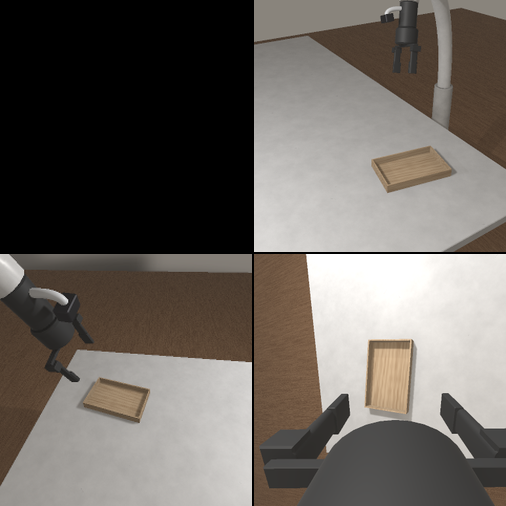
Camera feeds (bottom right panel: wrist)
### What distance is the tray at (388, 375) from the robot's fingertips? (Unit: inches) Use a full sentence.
The separation between the fingertips and the tray at (388, 375) measures 12.7 inches.

